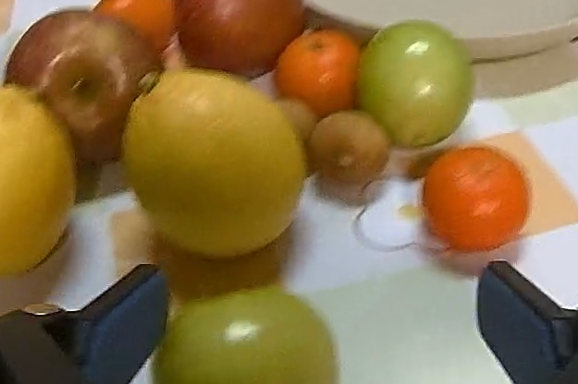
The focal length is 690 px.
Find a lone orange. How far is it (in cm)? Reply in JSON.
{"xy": [475, 198], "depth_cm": 21.7}
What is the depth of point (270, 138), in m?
0.212
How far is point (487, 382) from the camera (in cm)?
18.8
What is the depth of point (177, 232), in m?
0.212
